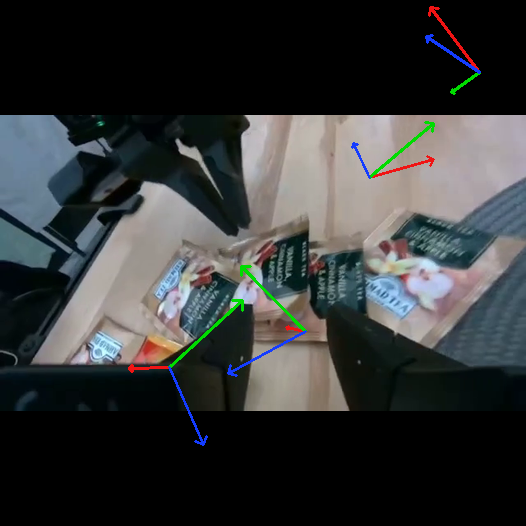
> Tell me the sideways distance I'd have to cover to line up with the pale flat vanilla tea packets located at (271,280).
Maybe 0.3 in left.
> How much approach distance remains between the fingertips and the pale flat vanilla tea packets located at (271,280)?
2.0 in forward.
